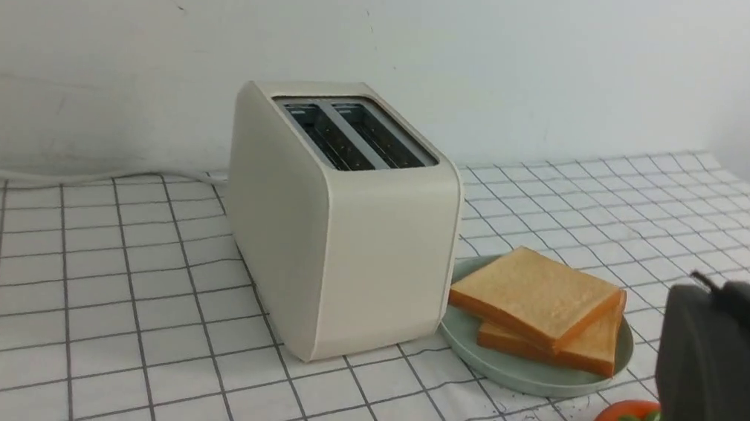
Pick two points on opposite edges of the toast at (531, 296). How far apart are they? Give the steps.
Real size ≈ 11.5 cm
Edge pixels: (473, 272), (591, 322)
Size in the image = √((591 − 473)² + (322 − 272)²) = 128 px
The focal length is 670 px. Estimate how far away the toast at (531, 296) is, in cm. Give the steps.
Depth = focal length × real size ÷ size in the image = 670 × 11.5 ÷ 128 = 60.2 cm
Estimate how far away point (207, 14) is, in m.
0.704
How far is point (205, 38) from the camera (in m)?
0.714
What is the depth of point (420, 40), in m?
0.823
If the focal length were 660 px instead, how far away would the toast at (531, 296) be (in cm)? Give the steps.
Depth = focal length × real size ÷ size in the image = 660 × 11.5 ÷ 128 = 59.3 cm
